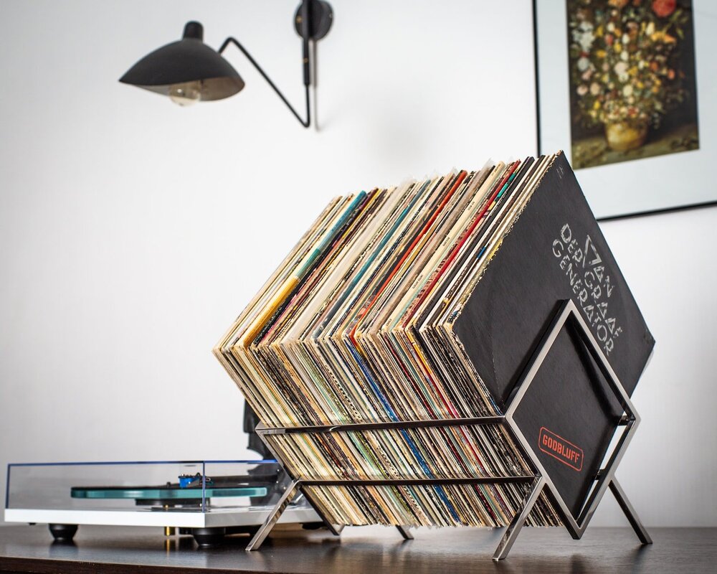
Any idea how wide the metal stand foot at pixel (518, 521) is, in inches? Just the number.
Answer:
0.5
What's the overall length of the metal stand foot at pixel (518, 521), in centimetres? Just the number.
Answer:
10.1
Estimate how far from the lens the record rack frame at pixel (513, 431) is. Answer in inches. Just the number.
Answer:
53.0
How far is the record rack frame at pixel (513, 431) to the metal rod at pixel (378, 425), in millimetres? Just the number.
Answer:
158
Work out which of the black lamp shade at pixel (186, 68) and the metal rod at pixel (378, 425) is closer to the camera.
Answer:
metal rod
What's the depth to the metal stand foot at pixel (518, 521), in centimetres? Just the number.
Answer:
138.7
